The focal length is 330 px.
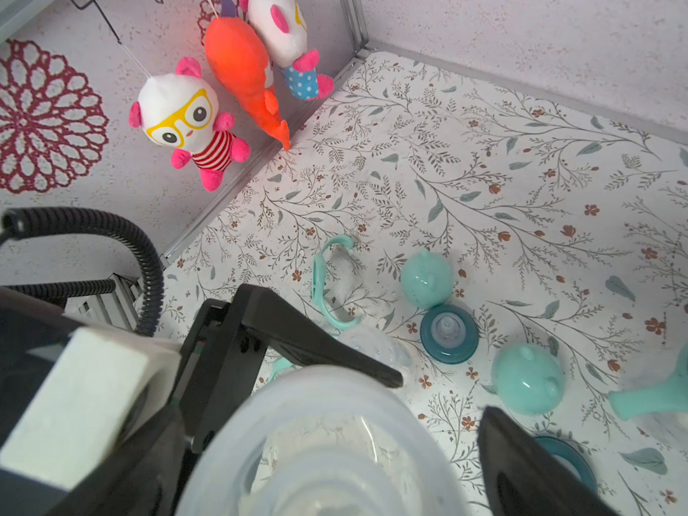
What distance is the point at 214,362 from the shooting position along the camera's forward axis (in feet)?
0.473

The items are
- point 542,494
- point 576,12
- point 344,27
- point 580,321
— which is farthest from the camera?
point 344,27

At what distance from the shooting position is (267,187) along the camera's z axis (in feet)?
2.058

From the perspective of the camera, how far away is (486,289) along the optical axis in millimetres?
433

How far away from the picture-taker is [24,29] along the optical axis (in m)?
0.391

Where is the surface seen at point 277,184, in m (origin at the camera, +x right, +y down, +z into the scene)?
(-0.131, -0.134, 0.623)

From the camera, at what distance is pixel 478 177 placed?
0.504 m

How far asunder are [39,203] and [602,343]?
81.0 centimetres

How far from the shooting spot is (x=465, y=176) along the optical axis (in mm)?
511

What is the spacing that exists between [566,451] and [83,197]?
0.754 metres

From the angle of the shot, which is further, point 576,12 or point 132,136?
point 132,136

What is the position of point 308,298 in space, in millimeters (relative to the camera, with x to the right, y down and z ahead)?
(-56, 57, 503)

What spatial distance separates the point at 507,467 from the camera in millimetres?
91

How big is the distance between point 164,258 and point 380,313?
465mm

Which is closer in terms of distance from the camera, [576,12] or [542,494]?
[542,494]

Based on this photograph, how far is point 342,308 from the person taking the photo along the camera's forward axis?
1.578 feet

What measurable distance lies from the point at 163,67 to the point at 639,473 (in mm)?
785

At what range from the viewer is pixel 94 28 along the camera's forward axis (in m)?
0.438

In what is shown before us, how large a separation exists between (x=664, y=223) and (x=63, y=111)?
82.8 centimetres

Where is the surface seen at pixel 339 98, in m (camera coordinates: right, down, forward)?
(-0.010, -0.315, 0.673)

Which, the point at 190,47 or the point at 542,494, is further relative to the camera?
the point at 190,47

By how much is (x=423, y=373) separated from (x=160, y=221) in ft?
1.924

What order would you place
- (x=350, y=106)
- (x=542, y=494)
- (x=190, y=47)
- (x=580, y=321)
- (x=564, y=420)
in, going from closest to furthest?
(x=542, y=494), (x=564, y=420), (x=580, y=321), (x=190, y=47), (x=350, y=106)
